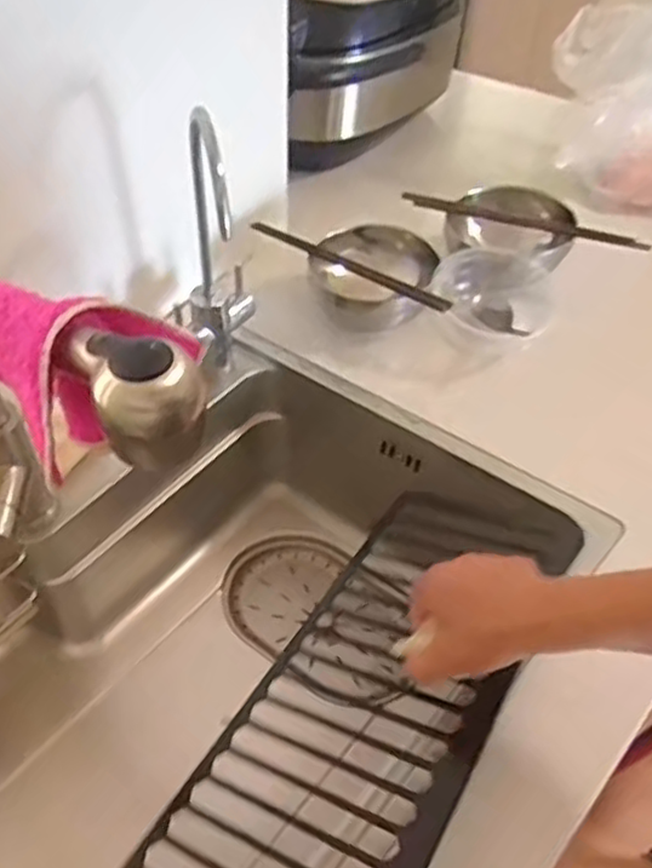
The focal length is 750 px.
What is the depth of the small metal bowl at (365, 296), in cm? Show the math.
Endpoints: (308, 261), (441, 261)
Physical size ≈ 14.0 cm
Size in pixels = 441 - 308 = 133 px
Distance from the camera = focal length × physical size / size in pixels = 750 × 14.0 / 133 = 78.9 cm
